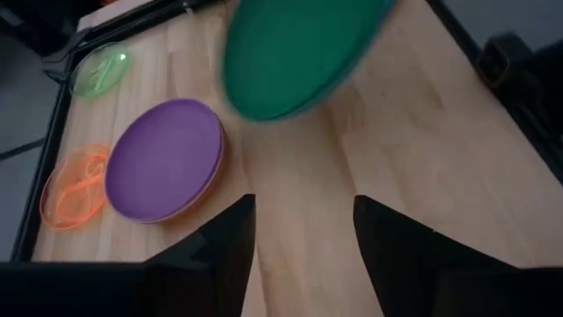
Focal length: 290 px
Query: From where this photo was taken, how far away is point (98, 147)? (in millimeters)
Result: Somewhere near 526 millimeters.
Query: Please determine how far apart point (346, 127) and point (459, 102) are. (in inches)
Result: Roughly 5.7 inches.
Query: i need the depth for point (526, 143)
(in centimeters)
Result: About 31.9 centimeters from the camera.
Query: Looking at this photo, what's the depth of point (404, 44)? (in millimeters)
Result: Point (404, 44) sits about 429 millimeters away.
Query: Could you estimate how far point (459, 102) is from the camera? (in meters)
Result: 0.363 meters from the camera.
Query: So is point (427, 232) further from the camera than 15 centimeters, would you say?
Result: No.
